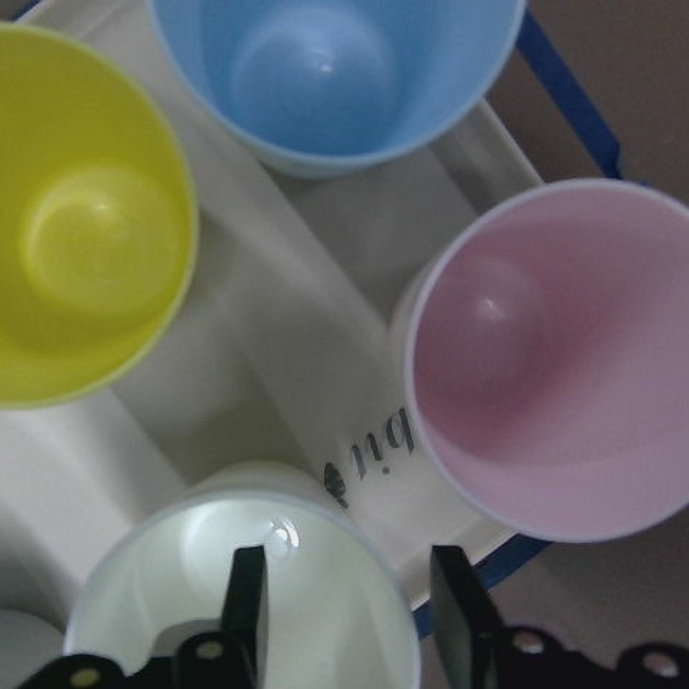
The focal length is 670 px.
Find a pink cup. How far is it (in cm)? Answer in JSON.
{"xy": [577, 358], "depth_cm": 19.6}
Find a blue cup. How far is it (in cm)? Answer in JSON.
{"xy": [332, 86], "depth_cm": 21.0}
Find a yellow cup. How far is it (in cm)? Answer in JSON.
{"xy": [16, 204], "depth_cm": 19.9}
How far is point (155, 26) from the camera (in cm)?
12.8
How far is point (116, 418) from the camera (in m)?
0.22
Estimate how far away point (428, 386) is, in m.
0.22
